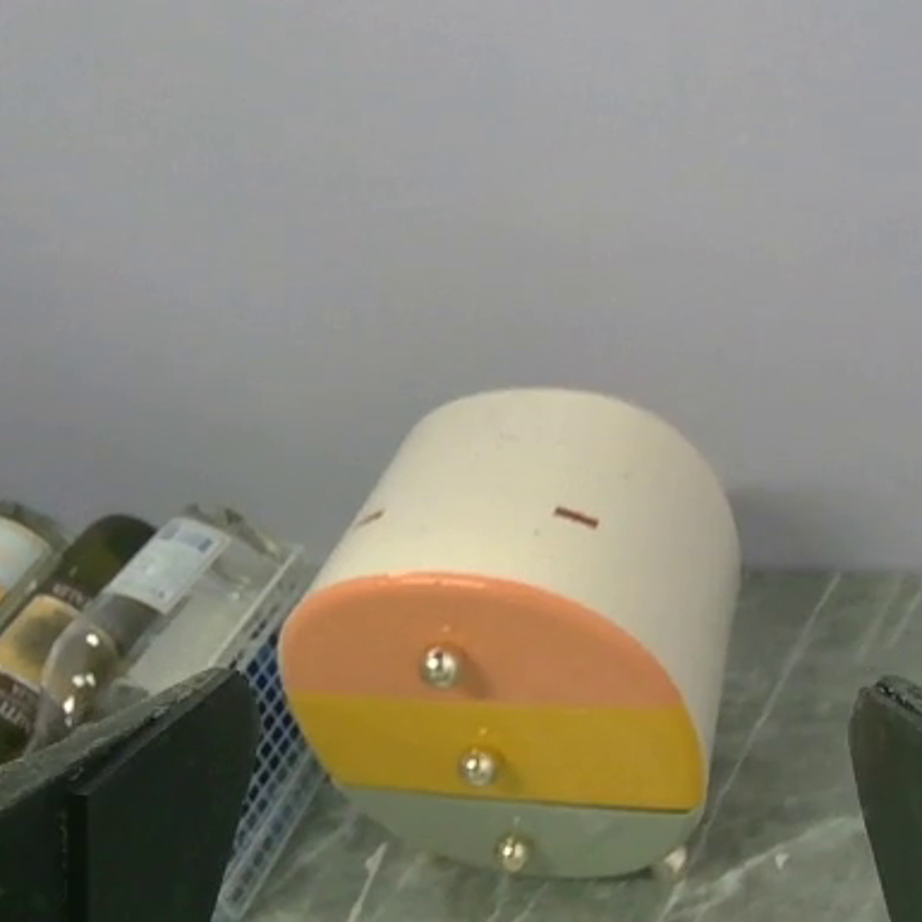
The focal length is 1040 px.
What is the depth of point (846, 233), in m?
0.624
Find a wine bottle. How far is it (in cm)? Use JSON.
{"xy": [209, 556], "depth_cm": 65.4}
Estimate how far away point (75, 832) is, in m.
0.098
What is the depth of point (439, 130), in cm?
64.6
